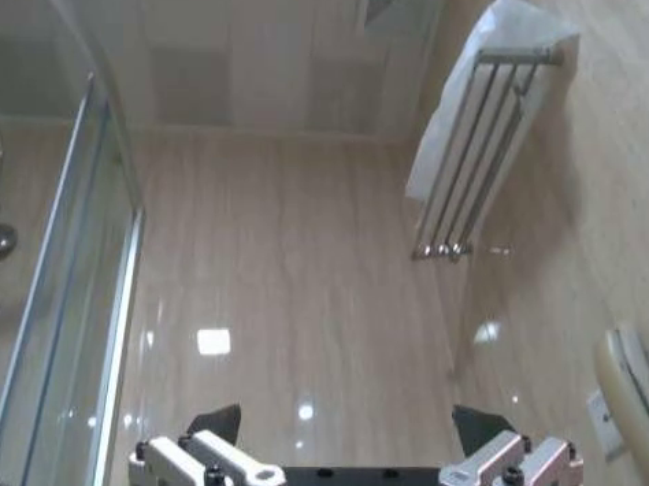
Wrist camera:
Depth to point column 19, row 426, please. I'd say 0.84 m.
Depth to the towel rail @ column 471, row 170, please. I'd say 1.20 m.
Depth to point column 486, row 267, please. I'd say 1.34 m.
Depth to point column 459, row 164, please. I'd say 1.18 m.
